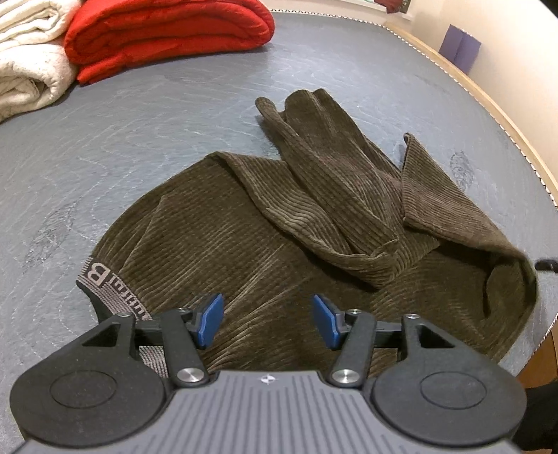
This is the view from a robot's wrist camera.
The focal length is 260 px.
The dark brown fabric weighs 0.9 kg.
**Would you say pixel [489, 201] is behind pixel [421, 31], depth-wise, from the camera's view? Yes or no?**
No.

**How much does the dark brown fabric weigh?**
The dark brown fabric weighs 0.9 kg.

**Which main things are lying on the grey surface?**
Dark brown fabric, red blanket, cream blanket

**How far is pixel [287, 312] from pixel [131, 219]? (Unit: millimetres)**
231 millimetres.

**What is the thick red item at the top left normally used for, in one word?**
Warmth

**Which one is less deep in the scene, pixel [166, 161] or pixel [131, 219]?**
Pixel [131, 219].

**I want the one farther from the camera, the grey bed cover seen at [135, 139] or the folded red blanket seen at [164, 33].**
The folded red blanket.

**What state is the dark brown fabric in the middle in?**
Crumpled and spread out

